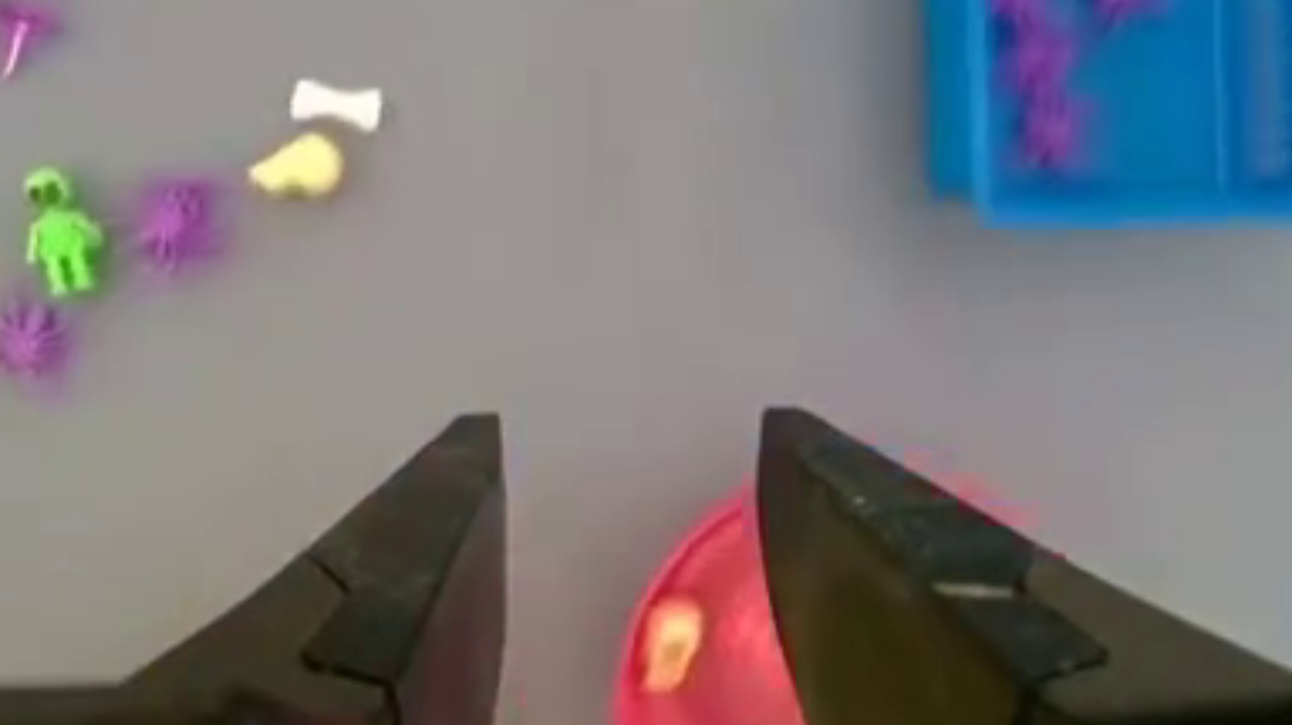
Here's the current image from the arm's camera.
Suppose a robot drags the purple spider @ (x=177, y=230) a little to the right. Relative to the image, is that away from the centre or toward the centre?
toward the centre
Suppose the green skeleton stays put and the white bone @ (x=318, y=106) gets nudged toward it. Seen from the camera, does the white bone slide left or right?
left
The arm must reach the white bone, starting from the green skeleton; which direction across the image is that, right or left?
right
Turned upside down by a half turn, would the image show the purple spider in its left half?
no
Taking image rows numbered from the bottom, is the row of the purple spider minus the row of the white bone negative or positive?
negative
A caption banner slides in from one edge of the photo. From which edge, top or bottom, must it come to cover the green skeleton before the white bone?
bottom
